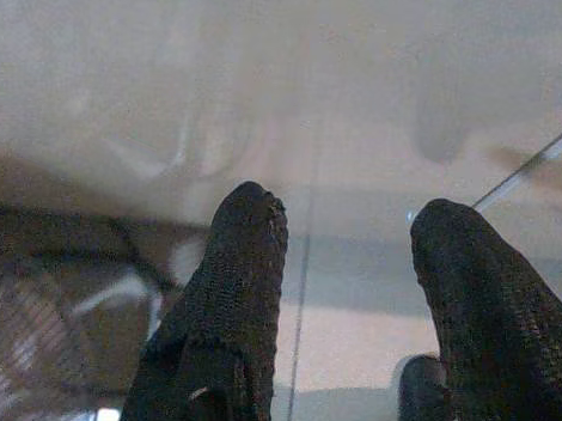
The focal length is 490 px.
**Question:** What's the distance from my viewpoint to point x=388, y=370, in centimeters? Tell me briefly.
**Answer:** Point x=388, y=370 is at a depth of 60.8 centimeters.

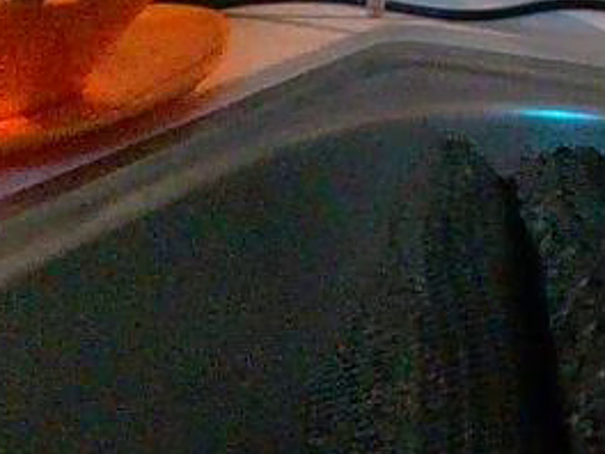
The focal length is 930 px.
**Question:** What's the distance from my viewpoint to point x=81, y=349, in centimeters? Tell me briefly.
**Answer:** Point x=81, y=349 is at a depth of 30.0 centimeters.

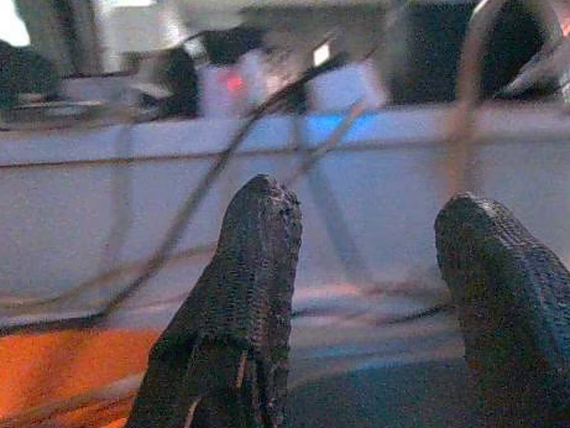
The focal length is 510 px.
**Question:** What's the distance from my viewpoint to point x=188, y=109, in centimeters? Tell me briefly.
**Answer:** Point x=188, y=109 is at a depth of 56.8 centimeters.

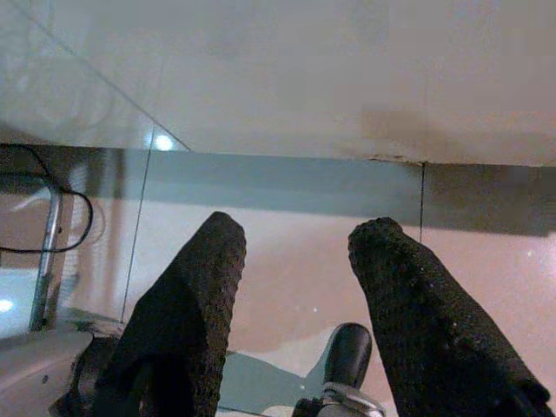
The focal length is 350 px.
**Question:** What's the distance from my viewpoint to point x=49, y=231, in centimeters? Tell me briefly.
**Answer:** Point x=49, y=231 is at a depth of 74.2 centimeters.

